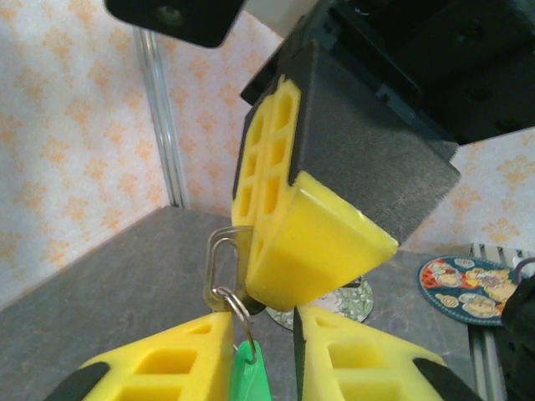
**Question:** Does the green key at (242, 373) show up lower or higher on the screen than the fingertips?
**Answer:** Lower.

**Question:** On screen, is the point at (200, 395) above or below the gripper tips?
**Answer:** Below.

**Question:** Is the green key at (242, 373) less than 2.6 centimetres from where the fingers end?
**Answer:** Yes.

